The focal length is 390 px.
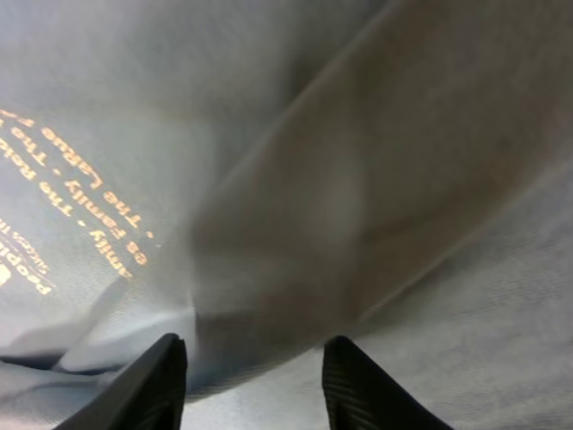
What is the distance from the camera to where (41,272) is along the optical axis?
0.416ft

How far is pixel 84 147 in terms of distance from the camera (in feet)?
0.319

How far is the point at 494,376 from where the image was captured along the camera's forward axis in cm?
9.8

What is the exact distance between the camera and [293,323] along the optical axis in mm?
105

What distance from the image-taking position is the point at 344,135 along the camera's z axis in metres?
0.078

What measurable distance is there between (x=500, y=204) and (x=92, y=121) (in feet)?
0.305

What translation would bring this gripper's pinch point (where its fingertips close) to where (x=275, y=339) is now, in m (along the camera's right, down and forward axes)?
(0.005, 0.001, 0.016)

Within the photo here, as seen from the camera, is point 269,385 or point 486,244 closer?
point 486,244

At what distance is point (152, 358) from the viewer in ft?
0.246

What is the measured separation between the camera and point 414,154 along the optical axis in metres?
0.077

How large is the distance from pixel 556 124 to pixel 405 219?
3.0 cm

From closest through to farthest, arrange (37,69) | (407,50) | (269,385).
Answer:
(407,50), (37,69), (269,385)

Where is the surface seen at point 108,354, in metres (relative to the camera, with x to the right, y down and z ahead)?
(-0.064, 0.050, 0.134)

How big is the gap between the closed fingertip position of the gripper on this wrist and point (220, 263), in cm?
2.5

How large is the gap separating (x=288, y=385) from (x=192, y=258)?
0.163ft

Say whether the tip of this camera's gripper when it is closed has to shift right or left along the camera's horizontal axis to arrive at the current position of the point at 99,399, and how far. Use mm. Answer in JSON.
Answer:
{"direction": "left", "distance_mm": 22}

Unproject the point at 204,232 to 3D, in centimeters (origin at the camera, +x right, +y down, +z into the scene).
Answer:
(-2.1, 0.4, 9.9)

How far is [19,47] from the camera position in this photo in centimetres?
8.8

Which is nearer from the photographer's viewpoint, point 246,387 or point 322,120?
point 322,120

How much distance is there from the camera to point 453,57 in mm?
67

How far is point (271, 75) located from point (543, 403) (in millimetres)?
100

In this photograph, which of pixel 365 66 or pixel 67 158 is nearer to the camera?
pixel 365 66

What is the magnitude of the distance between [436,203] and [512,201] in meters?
0.013

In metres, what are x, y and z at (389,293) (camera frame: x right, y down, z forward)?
(0.024, 0.018, 0.093)

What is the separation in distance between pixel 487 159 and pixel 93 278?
0.113 m

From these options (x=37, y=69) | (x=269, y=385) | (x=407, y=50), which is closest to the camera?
(x=407, y=50)

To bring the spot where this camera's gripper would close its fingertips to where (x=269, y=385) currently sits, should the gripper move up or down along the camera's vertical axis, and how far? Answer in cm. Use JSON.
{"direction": "down", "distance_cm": 1.8}
